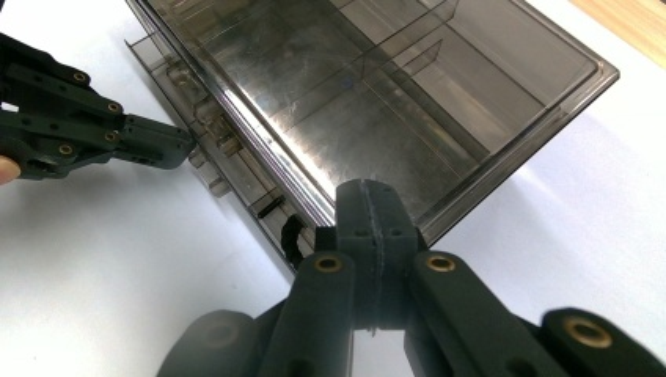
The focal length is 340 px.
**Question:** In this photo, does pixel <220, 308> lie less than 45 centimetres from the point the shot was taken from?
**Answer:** Yes.

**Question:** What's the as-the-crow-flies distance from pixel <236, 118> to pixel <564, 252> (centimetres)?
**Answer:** 20.9 centimetres.

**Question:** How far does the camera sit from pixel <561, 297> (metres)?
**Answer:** 0.202 metres.

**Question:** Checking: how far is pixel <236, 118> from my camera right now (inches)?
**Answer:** 5.0 inches.

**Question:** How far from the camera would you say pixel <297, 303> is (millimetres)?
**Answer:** 61 millimetres.

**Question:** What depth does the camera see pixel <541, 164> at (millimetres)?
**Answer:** 230 millimetres.

